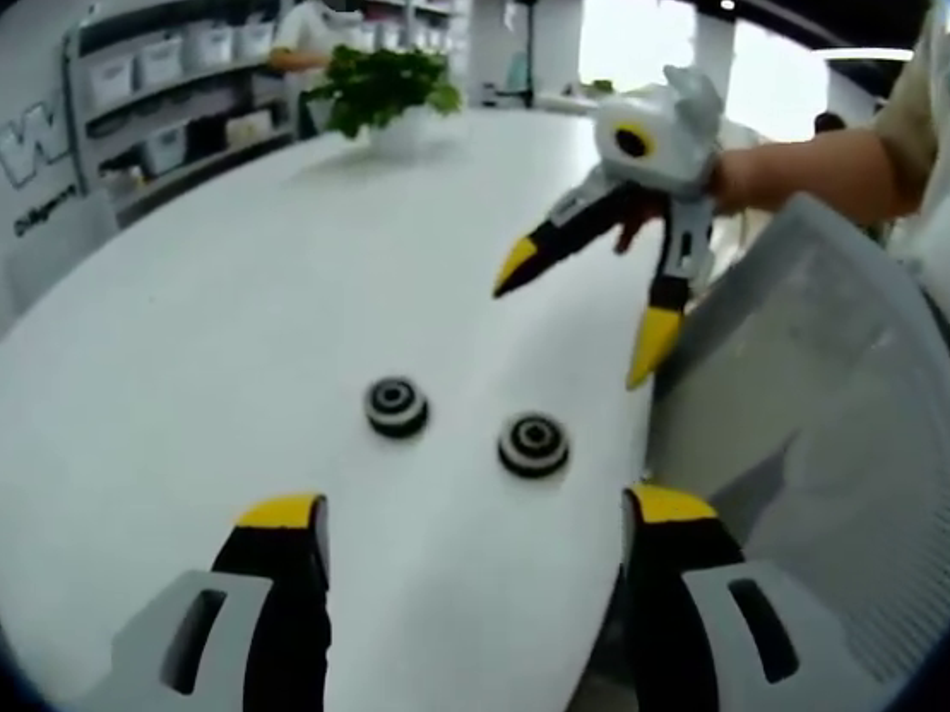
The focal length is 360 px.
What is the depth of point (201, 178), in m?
1.84
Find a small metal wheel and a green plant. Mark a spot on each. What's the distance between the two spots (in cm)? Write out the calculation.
Small metal wheel: pixel (396, 406), depth ~ 22.8 cm
Green plant: pixel (374, 86), depth ~ 64.1 cm
Difference across the image ~ 58.7 cm
Depth difference = 64.1 - 22.8 = 41.3 cm
Distance = sqrt(difference across the image**2 + depth difference**2) = sqrt(58.7**2 + 41.3**2) = 71.8 cm
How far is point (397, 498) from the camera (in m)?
0.20
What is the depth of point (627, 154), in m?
0.19
